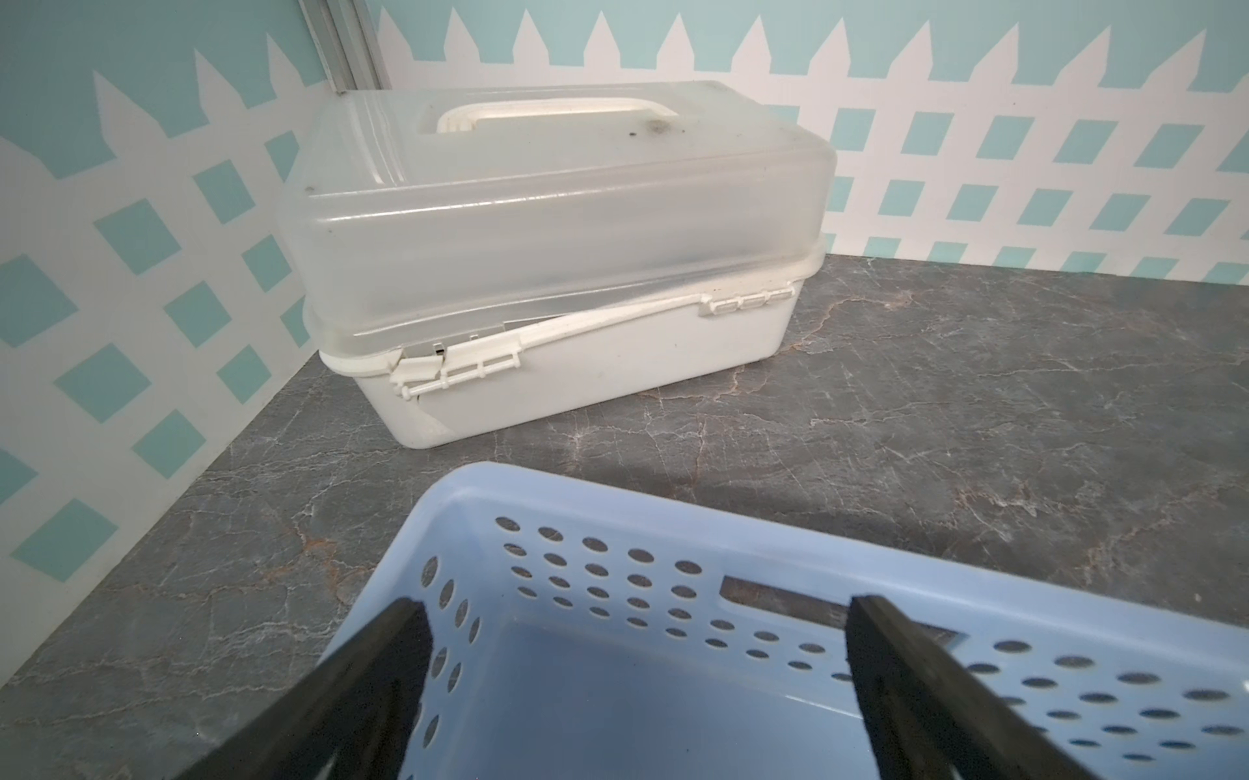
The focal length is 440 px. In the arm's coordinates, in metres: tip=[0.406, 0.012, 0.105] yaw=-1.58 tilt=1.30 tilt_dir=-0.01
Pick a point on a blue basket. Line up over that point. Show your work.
Blue basket: pixel (600, 670)
Spot straight below the gripper: (630, 733)
Error right in the picture ≈ -0.012 m
Error up in the picture ≈ 0.019 m
Picture right, in the arm's axes = (cos(yaw), sin(yaw)) = (cos(-1.58), sin(-1.58)) = (-0.009, -1.000)
Picture up, in the arm's axes = (-sin(yaw), cos(yaw)) = (1.000, -0.009)
Move = error right * picture right + error up * picture up = -0.012 * (-0.009, -1.000) + 0.019 * (1.000, -0.009) = (0.019, 0.012) m
Goal = tip + move = (0.406, 0.012) + (0.019, 0.012) = (0.425, 0.024) m
Distance to move = sqrt(0.019^2 + 0.012^2) = 0.022 m
Lined up before moving (within 0.02 m)? 0.022 >= 0.02, so no
